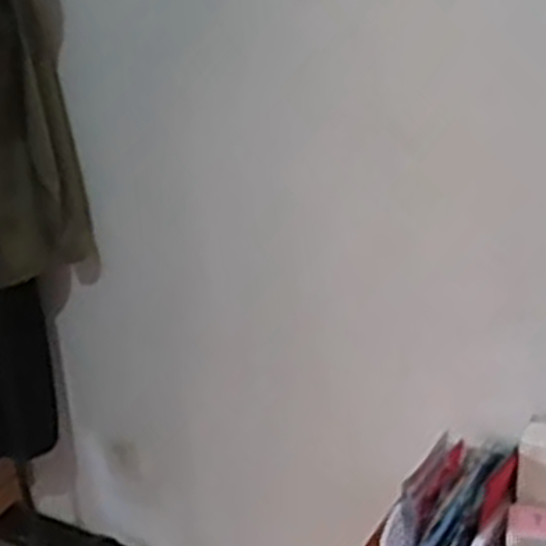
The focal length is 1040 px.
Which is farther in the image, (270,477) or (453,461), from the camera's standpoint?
(270,477)

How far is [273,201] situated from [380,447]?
43.5 cm

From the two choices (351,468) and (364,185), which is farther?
(351,468)

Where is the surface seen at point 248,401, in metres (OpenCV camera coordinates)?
(-0.042, 0.221, 1.780)

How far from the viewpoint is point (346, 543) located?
1.802 m

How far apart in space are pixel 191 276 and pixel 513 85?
72.0cm

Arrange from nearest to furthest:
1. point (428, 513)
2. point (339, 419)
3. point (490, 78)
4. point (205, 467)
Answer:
point (490, 78)
point (428, 513)
point (339, 419)
point (205, 467)

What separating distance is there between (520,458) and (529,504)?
0.060 m

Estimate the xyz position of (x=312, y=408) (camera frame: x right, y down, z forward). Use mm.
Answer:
(65, 224, 1718)

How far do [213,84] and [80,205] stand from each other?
0.340 meters

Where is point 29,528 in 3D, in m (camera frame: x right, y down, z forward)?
(-0.470, 0.495, 1.969)

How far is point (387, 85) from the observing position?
1.316 metres

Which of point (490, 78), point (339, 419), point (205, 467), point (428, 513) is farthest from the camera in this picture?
point (205, 467)

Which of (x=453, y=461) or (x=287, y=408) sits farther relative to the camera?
(x=287, y=408)

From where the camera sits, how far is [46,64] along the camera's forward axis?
159.9 cm

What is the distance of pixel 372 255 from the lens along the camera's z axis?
1.498 m

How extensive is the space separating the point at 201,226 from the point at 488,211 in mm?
507

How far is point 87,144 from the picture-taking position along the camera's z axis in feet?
5.478

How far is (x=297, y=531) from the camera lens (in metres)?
1.848

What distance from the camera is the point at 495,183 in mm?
1273

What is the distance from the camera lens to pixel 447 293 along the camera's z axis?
4.732ft

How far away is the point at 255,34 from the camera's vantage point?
1.412m

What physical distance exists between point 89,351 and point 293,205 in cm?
55.3
